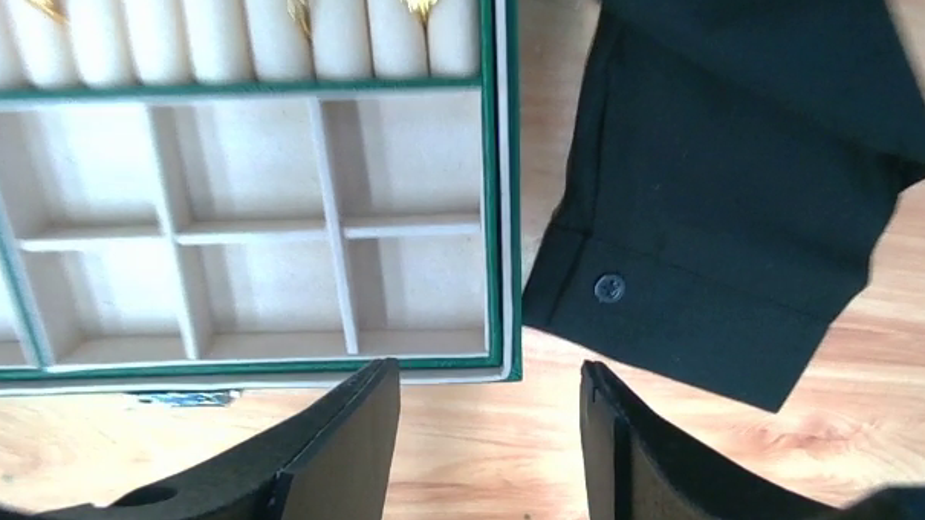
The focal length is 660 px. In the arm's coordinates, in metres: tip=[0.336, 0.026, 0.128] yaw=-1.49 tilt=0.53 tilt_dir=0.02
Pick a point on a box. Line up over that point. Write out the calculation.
Box: at (196, 236)
Spot straight below the gripper: (486, 292)
Error right in the picture ≈ -0.089 m
Error up in the picture ≈ 0.017 m
Picture right, in the arm's axes = (cos(yaw), sin(yaw)) = (cos(-1.49), sin(-1.49)) = (0.081, -0.997)
Picture up, in the arm's axes = (-sin(yaw), cos(yaw)) = (0.997, 0.081)
Move = error right * picture right + error up * picture up = -0.089 * (0.081, -0.997) + 0.017 * (0.997, 0.081) = (0.010, 0.090) m
Target = tip + move = (0.336, 0.026) + (0.010, 0.090) = (0.346, 0.116) m
Distance to move = sqrt(0.010^2 + 0.090^2) = 0.091 m
Lined up to begin with (within 0.02 m)? 0.091 >= 0.02, so no
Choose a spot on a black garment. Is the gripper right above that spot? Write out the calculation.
Black garment: at (754, 139)
Spot straight below the gripper: (486, 292)
Error right in the picture ≈ 0.099 m
Error up in the picture ≈ 0.040 m
Picture right, in the arm's axes = (cos(yaw), sin(yaw)) = (cos(-1.49), sin(-1.49)) = (0.081, -0.997)
Picture up, in the arm's axes = (-sin(yaw), cos(yaw)) = (0.997, 0.081)
Move = error right * picture right + error up * picture up = 0.099 * (0.081, -0.997) + 0.040 * (0.997, 0.081) = (0.048, -0.095) m
Target = tip + move = (0.336, 0.026) + (0.048, -0.095) = (0.384, -0.069) m
Distance to move = sqrt(0.048^2 + (-0.095)^2) = 0.106 m
Lined up (within 0.02 m)? 0.106 >= 0.02, so no
